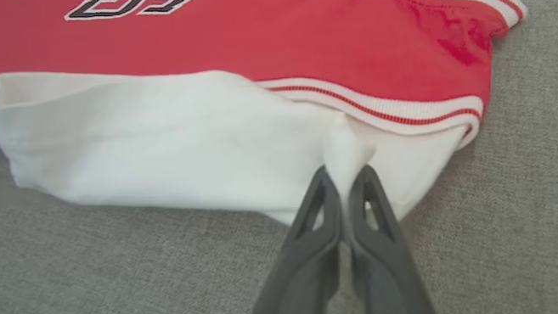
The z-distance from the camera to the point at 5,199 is 18.9 cm.
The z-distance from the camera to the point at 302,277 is 7.1 cm.
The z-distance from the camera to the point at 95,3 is 22.8 cm.
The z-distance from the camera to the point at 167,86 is 13.5 cm.
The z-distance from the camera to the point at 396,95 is 13.9 cm.
